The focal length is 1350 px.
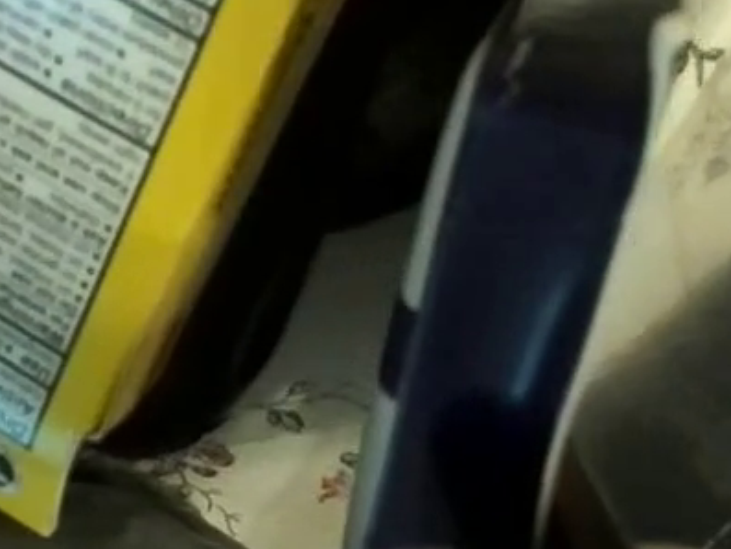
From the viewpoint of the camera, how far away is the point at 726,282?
1.186 feet

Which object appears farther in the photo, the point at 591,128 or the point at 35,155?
the point at 35,155

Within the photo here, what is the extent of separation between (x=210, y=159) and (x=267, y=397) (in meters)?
0.126

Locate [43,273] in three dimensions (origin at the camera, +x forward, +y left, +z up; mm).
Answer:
(196, 47, 0)

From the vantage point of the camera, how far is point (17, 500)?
208 millimetres

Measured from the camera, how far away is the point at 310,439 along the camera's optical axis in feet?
1.044

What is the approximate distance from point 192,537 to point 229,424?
0.097 ft

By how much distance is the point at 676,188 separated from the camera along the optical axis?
1.106 ft

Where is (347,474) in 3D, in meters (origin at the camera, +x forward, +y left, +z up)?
(0.330, 0.005, -0.049)

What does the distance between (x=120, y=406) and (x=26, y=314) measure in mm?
20

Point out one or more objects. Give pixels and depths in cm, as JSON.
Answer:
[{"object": "black packet", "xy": [527, 260], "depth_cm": 12.7}]

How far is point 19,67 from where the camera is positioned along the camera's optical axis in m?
0.189

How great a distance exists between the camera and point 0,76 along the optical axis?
0.622 feet

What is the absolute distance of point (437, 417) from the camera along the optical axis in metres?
0.136

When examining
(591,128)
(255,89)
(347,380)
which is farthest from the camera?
(347,380)

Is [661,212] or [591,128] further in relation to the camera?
[661,212]

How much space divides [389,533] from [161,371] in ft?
0.243

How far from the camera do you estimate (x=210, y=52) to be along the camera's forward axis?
0.183 metres
